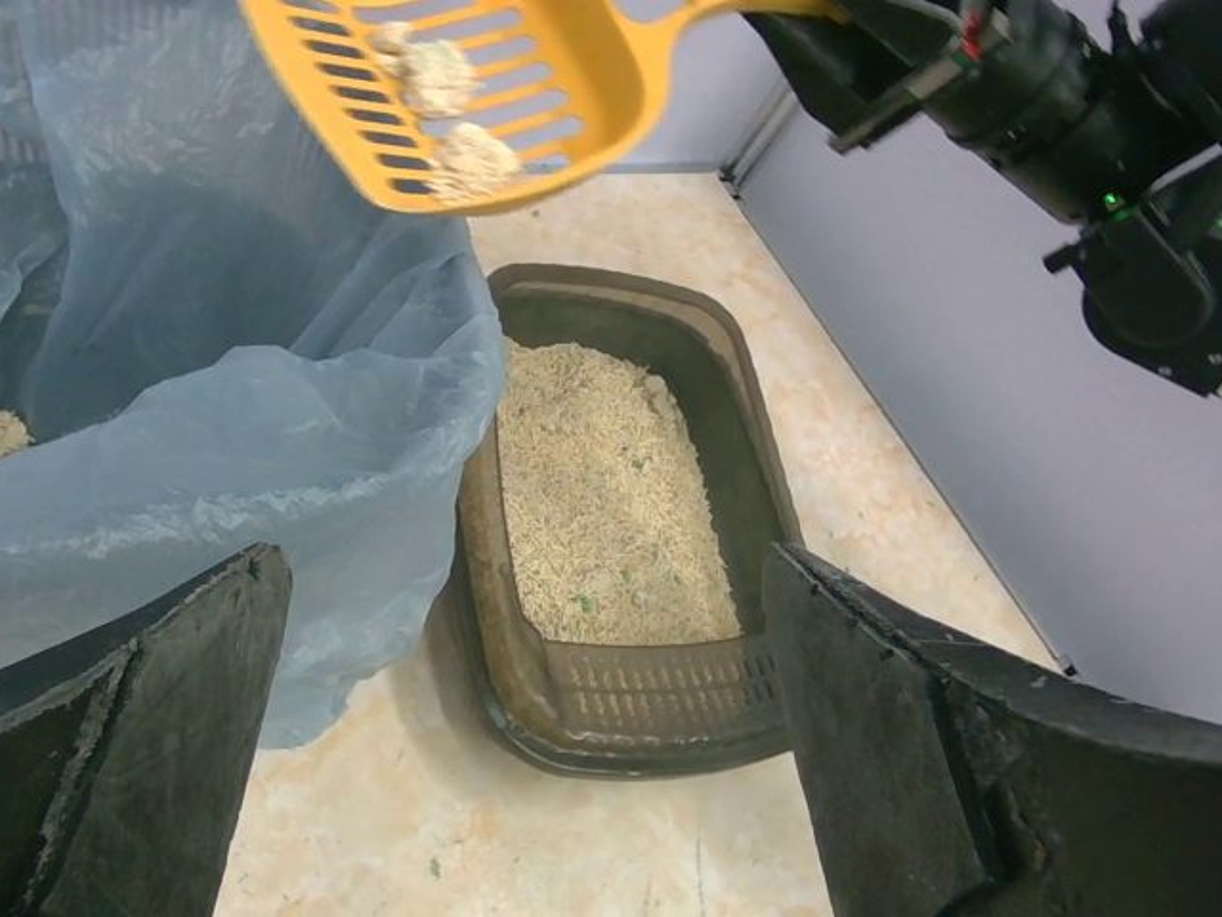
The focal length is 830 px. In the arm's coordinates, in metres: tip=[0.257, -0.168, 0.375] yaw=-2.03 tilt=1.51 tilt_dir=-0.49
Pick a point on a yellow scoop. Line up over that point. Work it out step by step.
Yellow scoop: pixel (573, 65)
Spot straight below the gripper: (285, 886)
Gap right in the picture ≈ 0.018 m
Gap up in the picture ≈ 0.185 m
Picture right, in the arm's axes = (cos(yaw), sin(yaw)) = (cos(-2.03), sin(-2.03)) = (-0.443, -0.896)
Picture up, in the arm's axes = (-sin(yaw), cos(yaw)) = (0.896, -0.443)
Move = gap right × picture right + gap up × picture up = 0.018 × (-0.443, -0.896) + 0.185 × (0.896, -0.443) = (0.158, -0.098) m
Goal = tip + move = (0.257, -0.168) + (0.158, -0.098) = (0.415, -0.266) m
Length of the move = √(0.158² + (-0.098)²) = 0.186 m
Lined up before the move (within 0.02 m)? 0.186 ≥ 0.02, so no
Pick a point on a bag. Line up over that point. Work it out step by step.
Bag: pixel (41, 224)
Spot straight below the gripper: (285, 886)
Gap right in the picture ≈ -0.161 m
Gap up in the picture ≈ 0.212 m
Picture right, in the arm's axes = (cos(yaw), sin(yaw)) = (cos(-2.03), sin(-2.03)) = (-0.443, -0.896)
Picture up, in the arm's axes = (-sin(yaw), cos(yaw)) = (0.896, -0.443)
Move = gap right × picture right + gap up × picture up = -0.161 × (-0.443, -0.896) + 0.212 × (0.896, -0.443) = (0.261, 0.050) m
Goal = tip + move = (0.257, -0.168) + (0.261, 0.050) = (0.518, -0.118) m
Length of the move = √(0.261² + 0.050²) = 0.266 m
Lined up before the move (within 0.02 m)? 0.266 ≥ 0.02, so no
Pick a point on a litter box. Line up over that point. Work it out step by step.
Litter box: pixel (602, 711)
Spot straight below the gripper: (285, 886)
Gap right in the picture ≈ 0.152 m
Gap up in the picture ≈ 0.086 m
Picture right, in the arm's axes = (cos(yaw), sin(yaw)) = (cos(-2.03), sin(-2.03)) = (-0.443, -0.896)
Picture up, in the arm's axes = (-sin(yaw), cos(yaw)) = (0.896, -0.443)
Move = gap right × picture right + gap up × picture up = 0.152 × (-0.443, -0.896) + 0.086 × (0.896, -0.443) = (0.010, -0.174) m
Goal = tip + move = (0.257, -0.168) + (0.010, -0.174) = (0.267, -0.342) m
Length of the move = √(0.010² + (-0.174)²) = 0.174 m
Lined up before the move (within 0.02 m)? 0.174 ≥ 0.02, so no
